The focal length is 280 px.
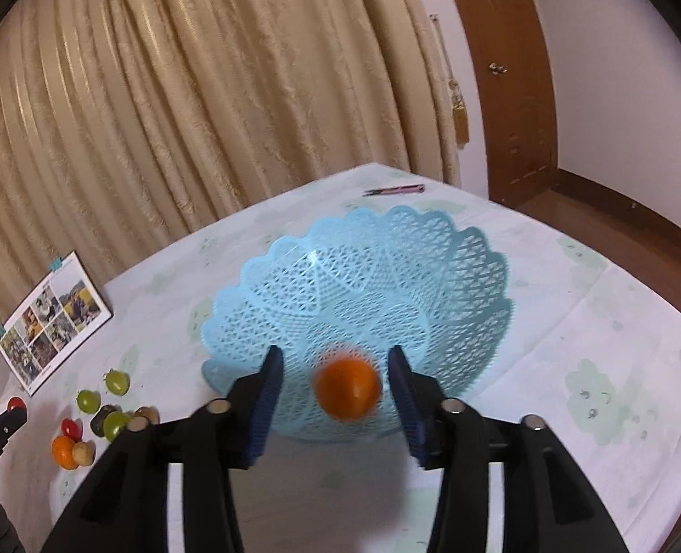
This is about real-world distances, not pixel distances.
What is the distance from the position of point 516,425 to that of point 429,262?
0.175 metres

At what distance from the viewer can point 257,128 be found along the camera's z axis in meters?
0.793

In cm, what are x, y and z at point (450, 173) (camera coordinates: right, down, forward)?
(44.8, -42.0, 103.6)

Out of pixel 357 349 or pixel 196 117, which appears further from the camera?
pixel 196 117

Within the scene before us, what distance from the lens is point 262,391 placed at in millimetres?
87

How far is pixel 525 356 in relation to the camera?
157mm

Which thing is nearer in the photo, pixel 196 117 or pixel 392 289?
pixel 392 289

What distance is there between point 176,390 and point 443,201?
39.0cm

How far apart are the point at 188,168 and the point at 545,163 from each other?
226.5cm

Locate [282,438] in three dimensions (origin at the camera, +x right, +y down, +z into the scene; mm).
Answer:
(-38, 107, 162)

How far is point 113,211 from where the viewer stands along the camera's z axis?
682mm

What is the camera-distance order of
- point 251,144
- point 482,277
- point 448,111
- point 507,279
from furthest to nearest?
point 448,111 > point 251,144 > point 482,277 > point 507,279

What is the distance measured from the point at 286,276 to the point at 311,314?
42 millimetres

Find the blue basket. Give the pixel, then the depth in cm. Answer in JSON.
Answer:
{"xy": [428, 266], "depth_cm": 22.8}

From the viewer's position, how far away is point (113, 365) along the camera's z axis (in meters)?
0.264

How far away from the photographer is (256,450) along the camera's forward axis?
0.069 meters

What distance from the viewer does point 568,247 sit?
0.223m

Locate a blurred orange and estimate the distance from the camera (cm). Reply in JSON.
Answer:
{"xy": [348, 388], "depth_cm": 12.4}

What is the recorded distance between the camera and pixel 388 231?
25.6cm
